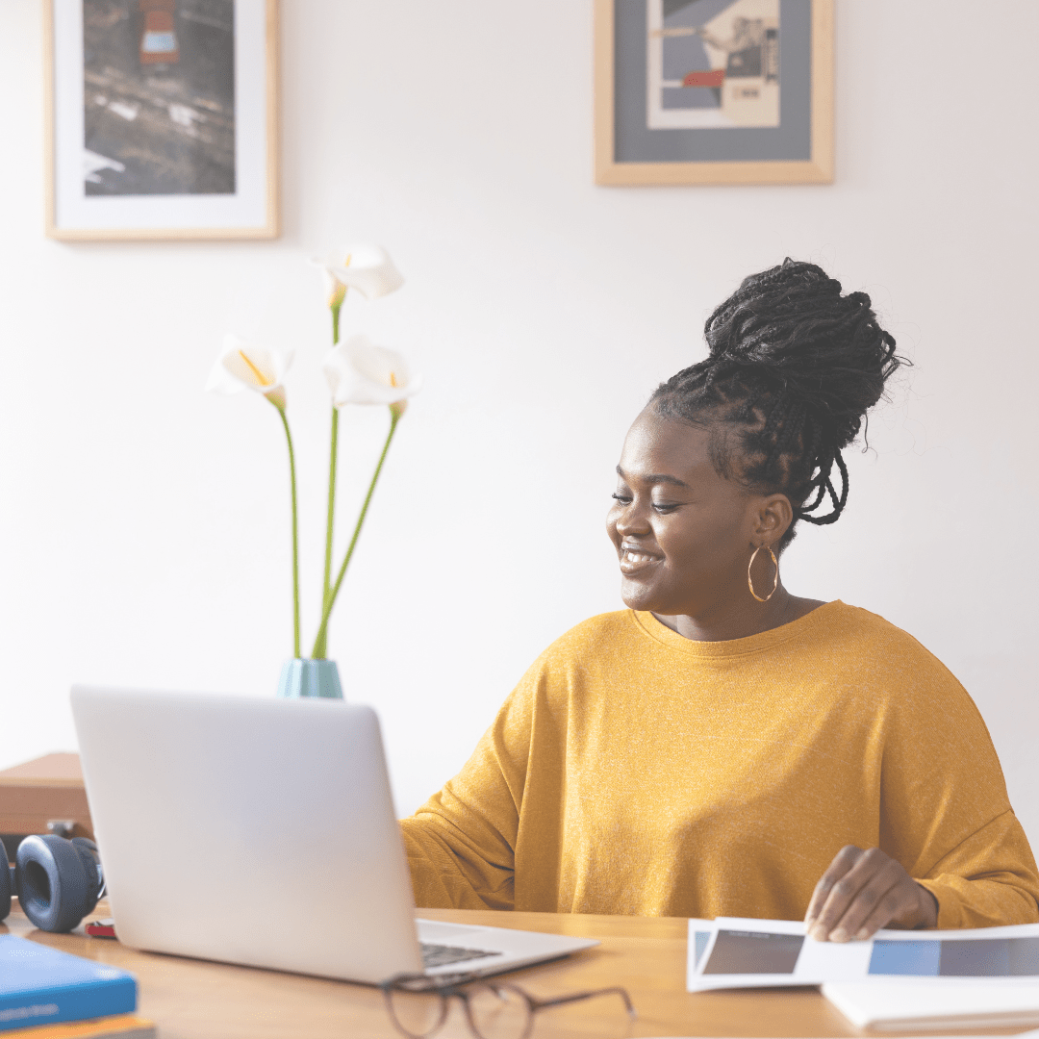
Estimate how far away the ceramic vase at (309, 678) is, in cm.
274.6
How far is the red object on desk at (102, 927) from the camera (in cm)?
217.7
